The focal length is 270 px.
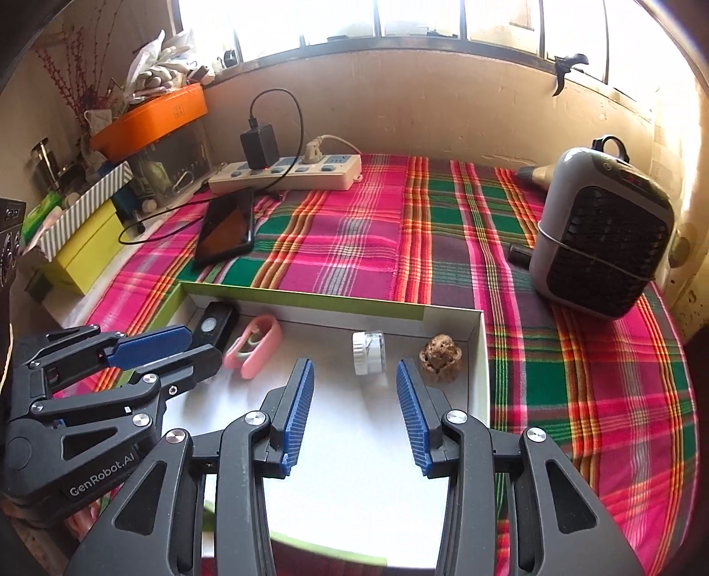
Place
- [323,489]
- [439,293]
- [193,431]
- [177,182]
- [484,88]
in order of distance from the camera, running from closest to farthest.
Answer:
1. [323,489]
2. [193,431]
3. [439,293]
4. [484,88]
5. [177,182]

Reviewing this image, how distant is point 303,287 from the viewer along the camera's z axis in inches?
9.04

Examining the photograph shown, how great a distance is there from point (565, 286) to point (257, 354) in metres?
0.236

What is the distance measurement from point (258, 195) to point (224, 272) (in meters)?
0.169

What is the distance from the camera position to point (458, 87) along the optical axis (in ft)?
1.045

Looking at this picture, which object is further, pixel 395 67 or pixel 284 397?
pixel 395 67

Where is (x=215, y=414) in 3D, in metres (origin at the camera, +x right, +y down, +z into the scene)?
(-0.096, 0.081, 0.161)

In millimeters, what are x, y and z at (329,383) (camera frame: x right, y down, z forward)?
(-15, 56, 172)

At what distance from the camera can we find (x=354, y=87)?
0.367 meters

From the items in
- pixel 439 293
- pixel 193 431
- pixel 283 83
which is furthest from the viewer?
pixel 283 83

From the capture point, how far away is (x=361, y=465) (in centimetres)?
13.6

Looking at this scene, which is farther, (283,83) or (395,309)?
(283,83)

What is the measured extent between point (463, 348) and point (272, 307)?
141 millimetres

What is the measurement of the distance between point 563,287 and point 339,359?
7.19 inches

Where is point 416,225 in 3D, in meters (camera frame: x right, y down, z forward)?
(0.068, -0.075, 0.275)

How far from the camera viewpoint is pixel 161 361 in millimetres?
105

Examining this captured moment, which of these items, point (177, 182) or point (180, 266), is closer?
point (180, 266)

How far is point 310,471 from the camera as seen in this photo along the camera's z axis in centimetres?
13.5

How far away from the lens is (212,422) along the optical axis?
157 mm

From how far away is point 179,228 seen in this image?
343 millimetres

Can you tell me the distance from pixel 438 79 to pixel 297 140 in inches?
11.25

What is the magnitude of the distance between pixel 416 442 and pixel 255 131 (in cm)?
41.4

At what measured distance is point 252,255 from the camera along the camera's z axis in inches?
10.52
